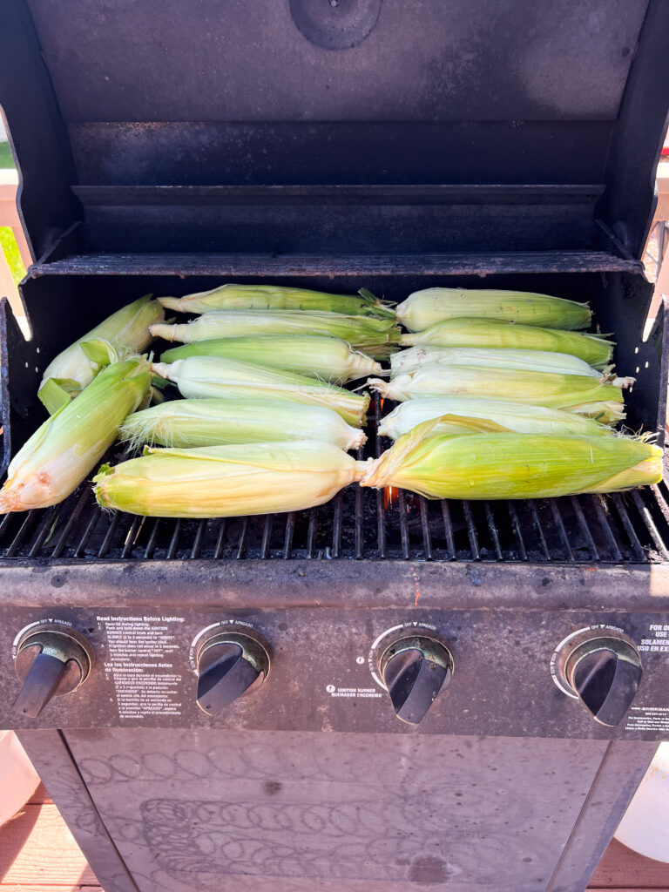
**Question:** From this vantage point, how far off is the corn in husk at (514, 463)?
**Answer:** Approximately 0.733 m.

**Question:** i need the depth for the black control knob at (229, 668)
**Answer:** Approximately 0.650 m.

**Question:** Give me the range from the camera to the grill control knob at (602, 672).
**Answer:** Approximately 0.652 m.

